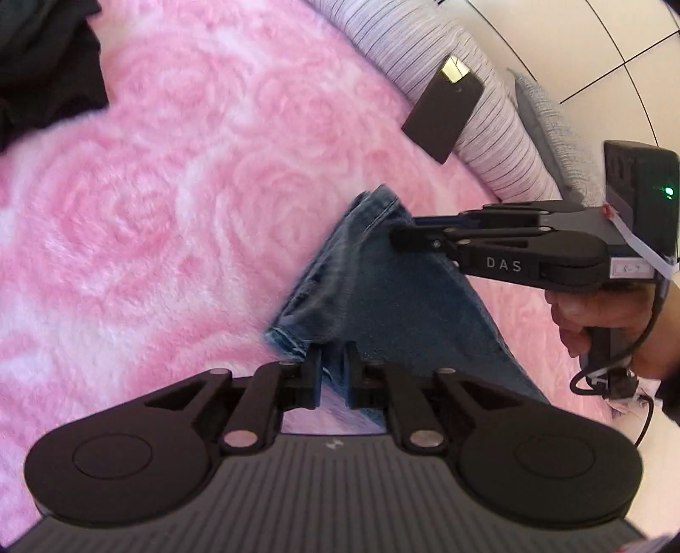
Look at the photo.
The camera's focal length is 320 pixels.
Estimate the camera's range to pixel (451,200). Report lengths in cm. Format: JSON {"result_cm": 40}
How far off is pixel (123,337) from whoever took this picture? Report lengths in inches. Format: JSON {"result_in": 5}
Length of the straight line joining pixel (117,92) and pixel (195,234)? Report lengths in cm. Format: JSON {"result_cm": 14}
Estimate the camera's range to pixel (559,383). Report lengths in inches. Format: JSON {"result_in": 20}
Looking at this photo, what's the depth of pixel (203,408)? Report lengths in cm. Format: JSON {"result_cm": 7}
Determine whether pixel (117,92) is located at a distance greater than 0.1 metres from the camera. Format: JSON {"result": true}
